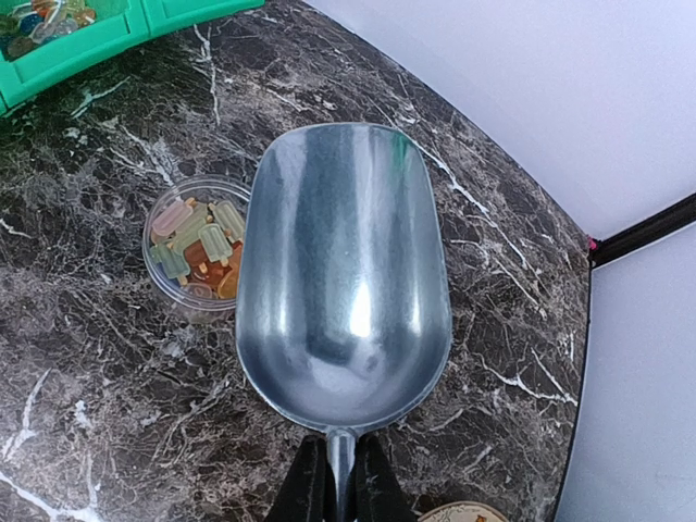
Prompt: How far are the spot at x=241, y=465 and the spot at x=618, y=361 from each other, in inches? Number only.
Response: 20.8

Prompt: Work out how far the spot at x=372, y=312 is from the spot at x=196, y=176. (Unit: inches) Number only.
Response: 9.3

Prompt: Is the spot at x=241, y=465 set back farther from the camera than the spot at x=196, y=176? (Y/N)
Response: N

Prompt: How far are the spot at x=469, y=473 and the spot at x=359, y=472 from each other, in inches? Number only.
Response: 11.1

